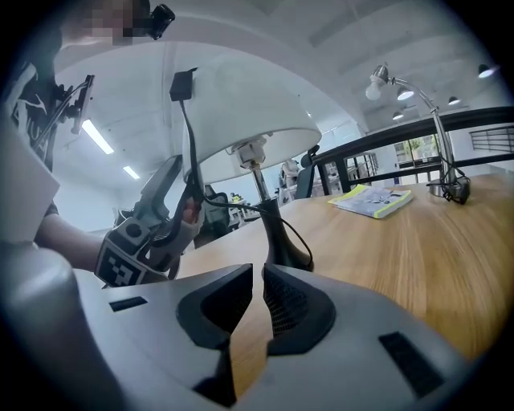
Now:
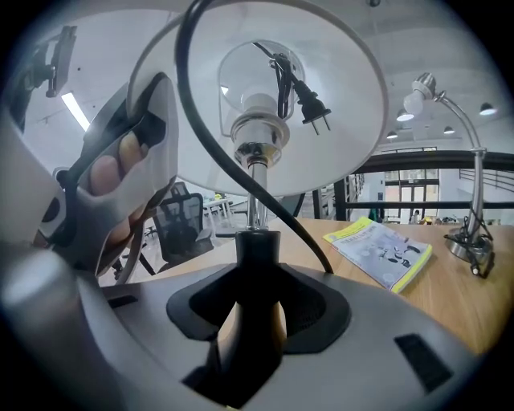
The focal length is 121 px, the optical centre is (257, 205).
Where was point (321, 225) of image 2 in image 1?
[328, 198]
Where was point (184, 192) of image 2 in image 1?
[211, 192]
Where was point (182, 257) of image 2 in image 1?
hidden
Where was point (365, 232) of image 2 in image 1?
[360, 193]
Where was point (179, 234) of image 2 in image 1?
[210, 230]
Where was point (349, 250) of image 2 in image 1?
[345, 203]
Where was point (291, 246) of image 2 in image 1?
[305, 211]
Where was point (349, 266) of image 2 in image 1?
[344, 213]
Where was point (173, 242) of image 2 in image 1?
[204, 237]
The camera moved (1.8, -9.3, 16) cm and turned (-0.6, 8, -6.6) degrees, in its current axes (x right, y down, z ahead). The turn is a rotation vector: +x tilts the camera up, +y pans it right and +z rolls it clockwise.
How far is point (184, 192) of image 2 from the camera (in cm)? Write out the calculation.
Same point in image 1: (211, 192)
Lens distortion: too large to triangulate
Depth by eye ~ 101.7 cm
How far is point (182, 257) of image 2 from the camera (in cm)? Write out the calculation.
Same point in image 1: hidden, so can't triangulate
Depth by eye ~ 97.3 cm
